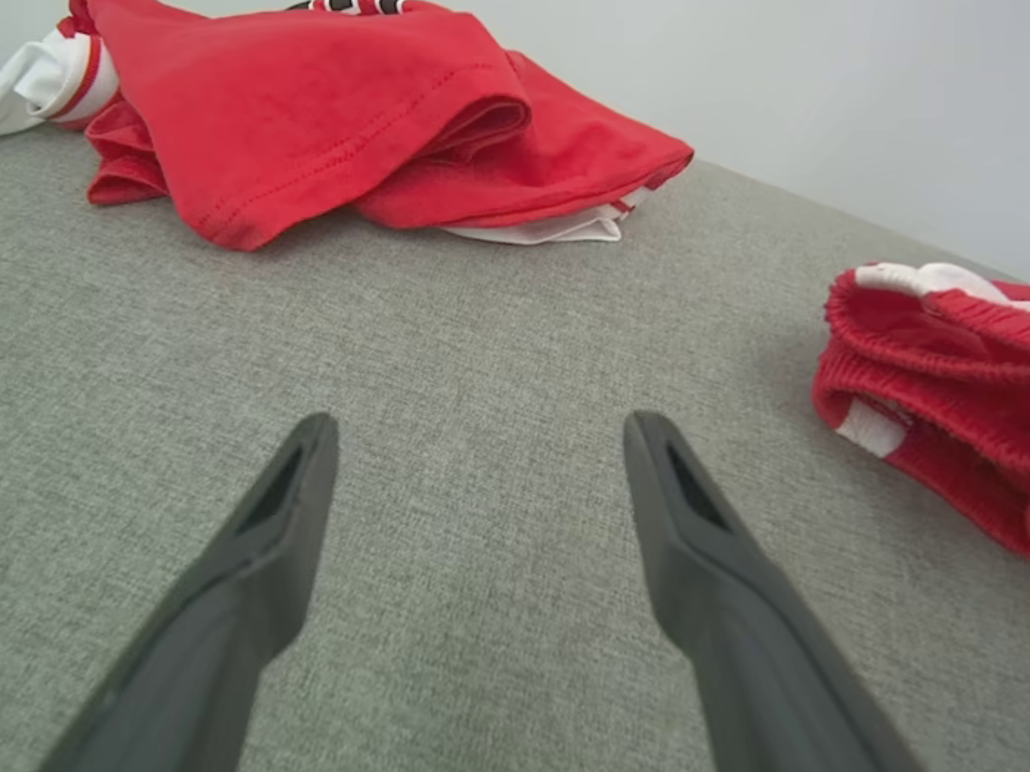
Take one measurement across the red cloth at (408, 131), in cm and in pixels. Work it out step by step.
Actual size ≈ 20.5 cm
Edge pixels: (110, 105), (689, 157)
Apparent size = √((689 − 110)² + (157 − 105)²) = 581 px
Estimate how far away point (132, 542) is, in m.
0.15
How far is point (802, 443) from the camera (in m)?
0.21
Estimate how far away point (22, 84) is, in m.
0.25
